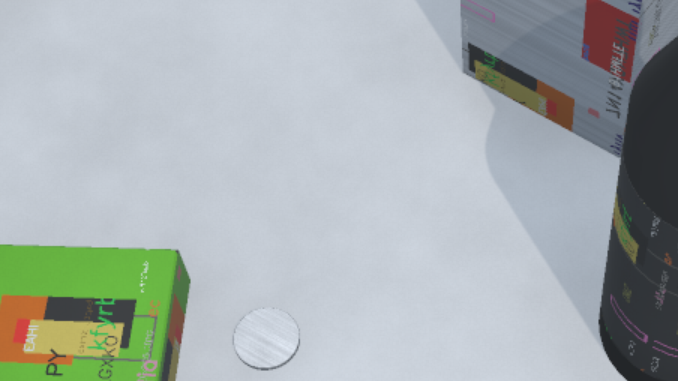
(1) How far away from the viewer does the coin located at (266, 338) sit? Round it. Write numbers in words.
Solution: fifty centimetres
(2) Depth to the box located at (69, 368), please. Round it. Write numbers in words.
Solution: forty-seven centimetres
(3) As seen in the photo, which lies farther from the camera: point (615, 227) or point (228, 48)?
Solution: point (228, 48)
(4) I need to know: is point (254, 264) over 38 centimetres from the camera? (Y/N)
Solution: Y
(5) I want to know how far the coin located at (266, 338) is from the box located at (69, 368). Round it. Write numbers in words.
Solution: seven centimetres
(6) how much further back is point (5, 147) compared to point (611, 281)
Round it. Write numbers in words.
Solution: eleven centimetres
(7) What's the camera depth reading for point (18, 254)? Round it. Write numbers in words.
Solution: fifty centimetres
